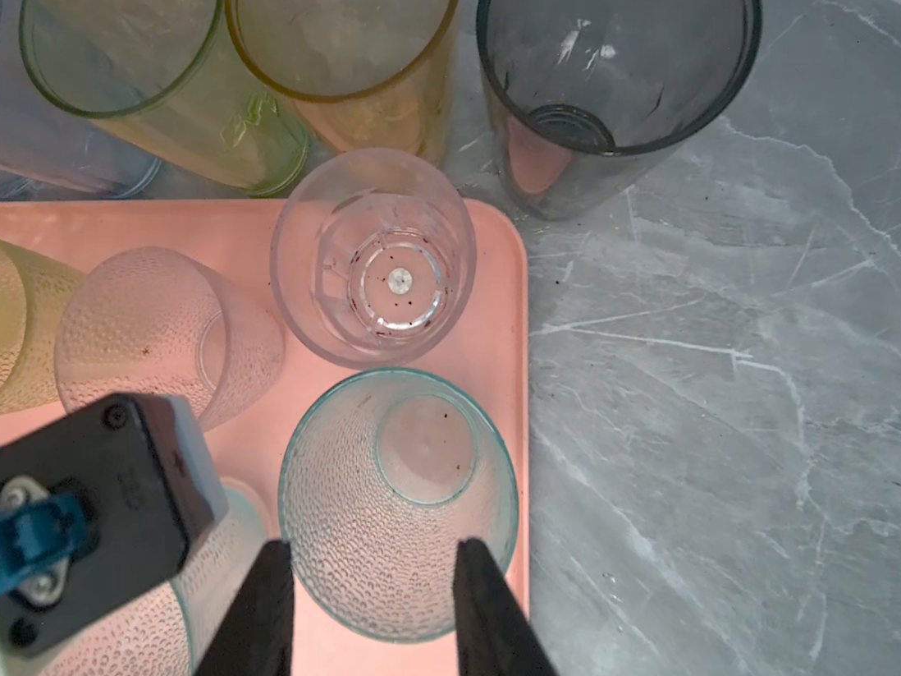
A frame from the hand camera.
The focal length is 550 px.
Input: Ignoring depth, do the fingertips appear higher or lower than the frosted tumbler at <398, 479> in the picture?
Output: Lower.
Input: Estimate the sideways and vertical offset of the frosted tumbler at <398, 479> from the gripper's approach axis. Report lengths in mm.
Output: Right 3 mm, down 56 mm.
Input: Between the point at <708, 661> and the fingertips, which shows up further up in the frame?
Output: The fingertips.
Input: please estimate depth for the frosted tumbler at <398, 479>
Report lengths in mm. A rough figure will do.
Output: 184 mm.
